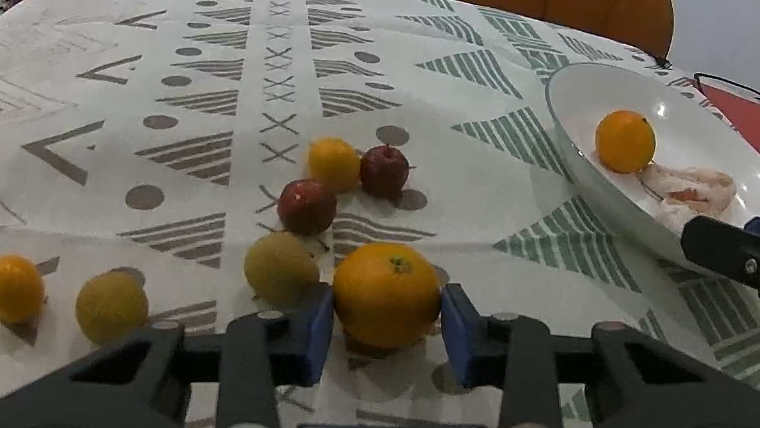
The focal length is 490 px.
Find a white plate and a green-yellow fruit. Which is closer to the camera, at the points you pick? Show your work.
White plate: pixel (584, 93), depth ≈ 31.6 cm
Green-yellow fruit: pixel (281, 269), depth ≈ 16.7 cm
Compare the depths: 16.7 < 31.6
Closer to the camera: green-yellow fruit
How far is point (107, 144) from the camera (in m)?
0.21
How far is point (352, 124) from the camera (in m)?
0.27
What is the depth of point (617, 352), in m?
0.08
